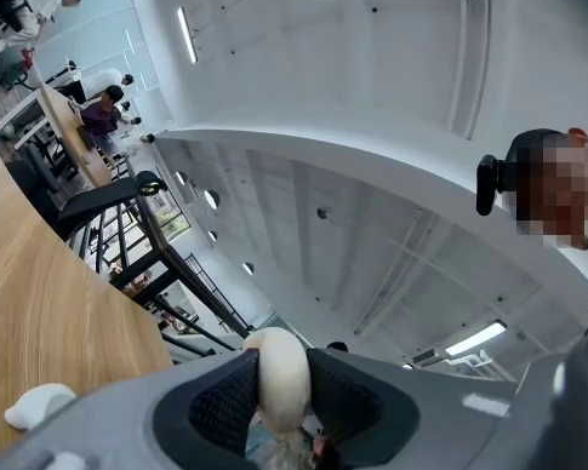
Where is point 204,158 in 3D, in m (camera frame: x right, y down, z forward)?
(-2.839, -2.571, 5.422)

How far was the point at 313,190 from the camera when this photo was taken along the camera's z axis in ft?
12.058

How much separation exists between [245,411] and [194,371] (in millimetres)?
37

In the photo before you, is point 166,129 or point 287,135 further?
point 166,129

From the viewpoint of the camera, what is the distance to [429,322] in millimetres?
2946

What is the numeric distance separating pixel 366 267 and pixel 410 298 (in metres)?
1.060

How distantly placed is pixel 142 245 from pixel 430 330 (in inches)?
345.58

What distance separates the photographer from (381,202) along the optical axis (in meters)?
2.715

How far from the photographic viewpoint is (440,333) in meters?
2.807

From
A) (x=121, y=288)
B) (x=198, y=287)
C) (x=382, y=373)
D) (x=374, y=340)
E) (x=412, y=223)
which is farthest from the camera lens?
(x=374, y=340)

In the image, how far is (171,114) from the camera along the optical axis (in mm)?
3502

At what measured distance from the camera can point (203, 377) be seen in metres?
0.053

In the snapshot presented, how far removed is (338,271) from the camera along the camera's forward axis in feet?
14.519

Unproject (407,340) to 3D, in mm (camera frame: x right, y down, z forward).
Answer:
(2817, 2458, 3629)

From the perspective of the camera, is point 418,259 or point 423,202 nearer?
point 423,202

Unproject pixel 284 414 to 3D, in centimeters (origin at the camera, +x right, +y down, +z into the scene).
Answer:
(-0.3, 9.1, 6.7)

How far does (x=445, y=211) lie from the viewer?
0.870 meters

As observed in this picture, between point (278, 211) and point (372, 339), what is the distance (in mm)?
4677

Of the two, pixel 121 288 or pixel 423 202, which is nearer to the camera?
pixel 121 288

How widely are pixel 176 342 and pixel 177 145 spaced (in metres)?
6.443

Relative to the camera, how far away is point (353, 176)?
1.214 metres

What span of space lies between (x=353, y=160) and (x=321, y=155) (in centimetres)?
25.5

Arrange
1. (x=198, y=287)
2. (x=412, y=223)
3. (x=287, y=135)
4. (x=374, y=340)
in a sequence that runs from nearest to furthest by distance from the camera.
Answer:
(x=198, y=287) → (x=287, y=135) → (x=412, y=223) → (x=374, y=340)
